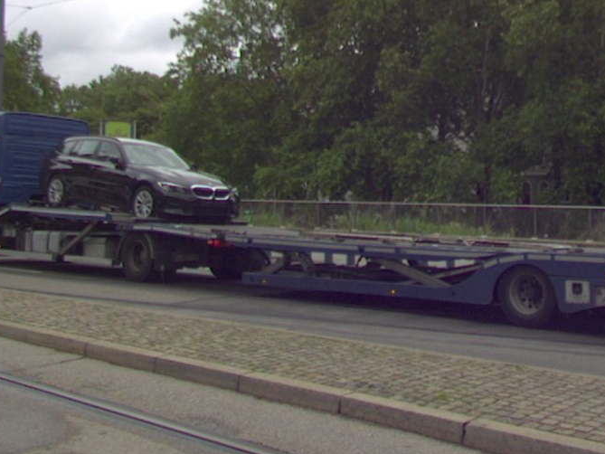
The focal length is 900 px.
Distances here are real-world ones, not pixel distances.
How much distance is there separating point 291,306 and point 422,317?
2032 mm

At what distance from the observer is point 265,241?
43.5 ft

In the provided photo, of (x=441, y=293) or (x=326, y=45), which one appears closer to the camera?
(x=441, y=293)

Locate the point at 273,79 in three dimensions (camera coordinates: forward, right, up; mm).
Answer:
(67453, -2060, 10727)

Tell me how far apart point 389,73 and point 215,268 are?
37805 millimetres

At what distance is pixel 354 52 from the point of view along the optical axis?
62009mm

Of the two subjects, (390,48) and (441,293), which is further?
(390,48)

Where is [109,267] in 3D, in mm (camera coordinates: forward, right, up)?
(15736, -3213, -646)

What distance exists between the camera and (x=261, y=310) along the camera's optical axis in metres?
11.8

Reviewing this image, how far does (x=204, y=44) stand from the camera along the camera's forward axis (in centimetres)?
6248

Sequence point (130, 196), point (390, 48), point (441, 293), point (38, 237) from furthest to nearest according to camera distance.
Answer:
point (390, 48)
point (38, 237)
point (130, 196)
point (441, 293)

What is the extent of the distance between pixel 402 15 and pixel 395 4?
318 inches

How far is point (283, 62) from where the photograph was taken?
6566 cm

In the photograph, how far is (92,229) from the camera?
16110mm

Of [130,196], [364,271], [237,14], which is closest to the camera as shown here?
[364,271]

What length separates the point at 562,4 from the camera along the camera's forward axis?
167 feet

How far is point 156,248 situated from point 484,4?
1720 inches

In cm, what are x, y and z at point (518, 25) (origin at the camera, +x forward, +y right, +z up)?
(4264, 1055, 950)

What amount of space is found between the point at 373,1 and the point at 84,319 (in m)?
44.8

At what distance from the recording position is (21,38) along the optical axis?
79.7m

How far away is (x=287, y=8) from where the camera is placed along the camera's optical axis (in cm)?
5573

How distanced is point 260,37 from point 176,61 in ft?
23.5

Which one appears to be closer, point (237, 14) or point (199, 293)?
point (199, 293)
